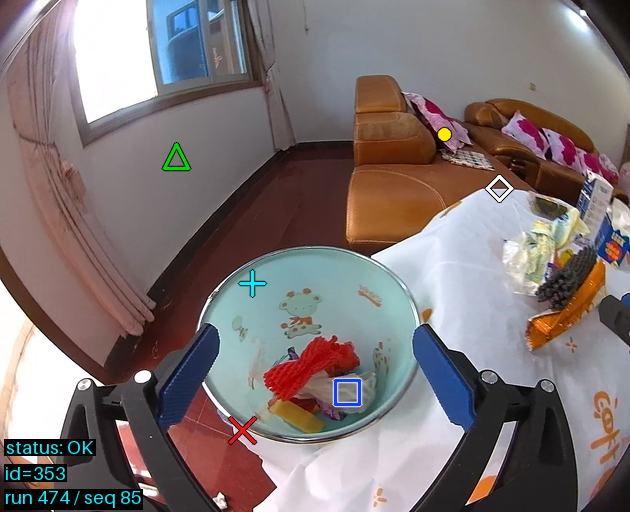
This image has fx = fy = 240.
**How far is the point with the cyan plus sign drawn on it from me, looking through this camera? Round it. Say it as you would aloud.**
twenty-nine centimetres

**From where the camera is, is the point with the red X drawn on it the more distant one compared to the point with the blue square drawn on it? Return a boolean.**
true

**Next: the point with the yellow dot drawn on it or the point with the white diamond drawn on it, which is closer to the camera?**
the point with the white diamond drawn on it

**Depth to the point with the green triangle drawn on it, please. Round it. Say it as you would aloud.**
one hundred seven centimetres

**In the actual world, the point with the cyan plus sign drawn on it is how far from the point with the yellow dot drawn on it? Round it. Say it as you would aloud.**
one hundred forty-one centimetres

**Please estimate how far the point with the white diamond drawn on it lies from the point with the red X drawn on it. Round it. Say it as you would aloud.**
one hundred twenty-one centimetres

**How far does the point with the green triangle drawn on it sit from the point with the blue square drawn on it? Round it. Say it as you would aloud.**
one hundred thirty-four centimetres

